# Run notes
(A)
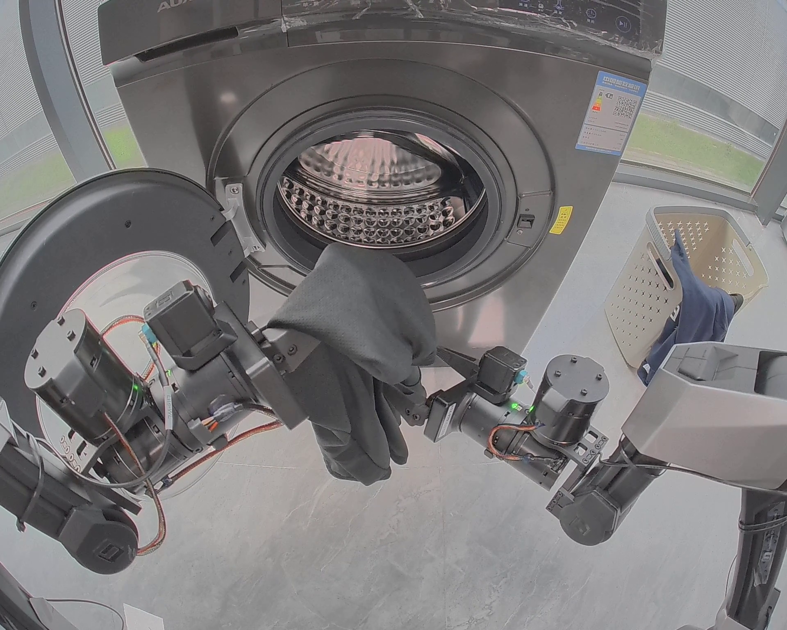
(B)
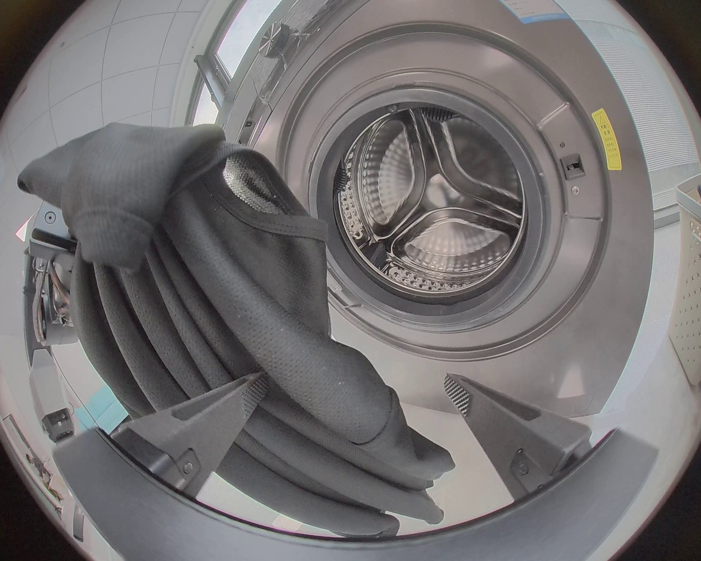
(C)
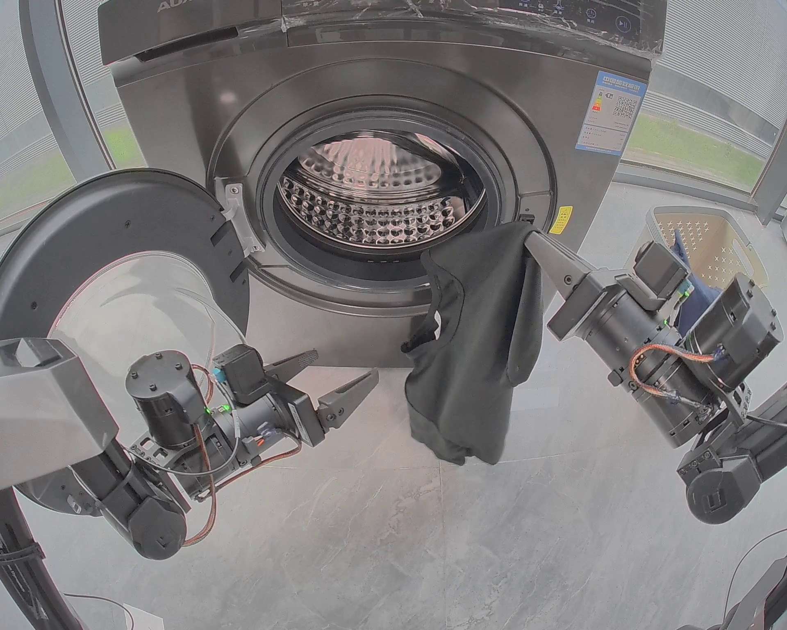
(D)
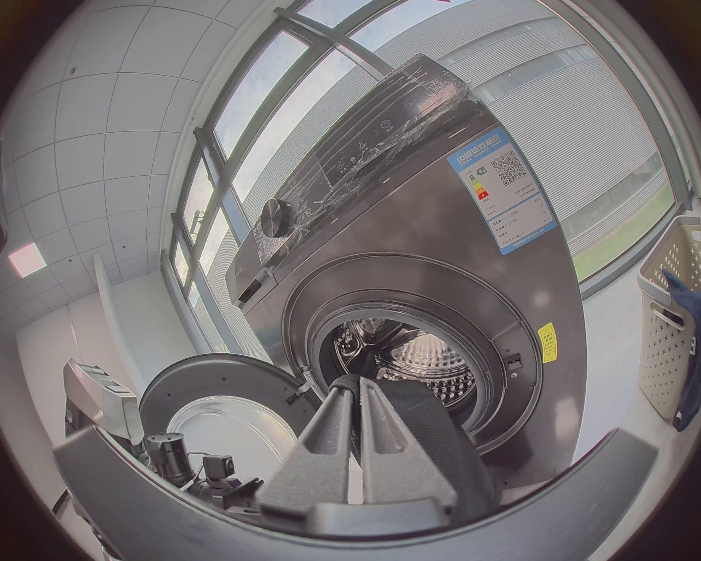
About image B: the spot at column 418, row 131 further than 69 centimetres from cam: No.
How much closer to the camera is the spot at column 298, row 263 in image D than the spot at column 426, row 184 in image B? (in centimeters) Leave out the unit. 13.4
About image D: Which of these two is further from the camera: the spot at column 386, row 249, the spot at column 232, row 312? spot at column 232, row 312
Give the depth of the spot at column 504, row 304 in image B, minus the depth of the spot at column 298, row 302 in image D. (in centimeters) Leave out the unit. -13.4
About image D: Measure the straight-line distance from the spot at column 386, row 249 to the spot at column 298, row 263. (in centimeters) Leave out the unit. 13.7
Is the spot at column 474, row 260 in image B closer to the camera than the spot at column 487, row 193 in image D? No.
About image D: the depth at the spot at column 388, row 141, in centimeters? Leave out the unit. 16.2
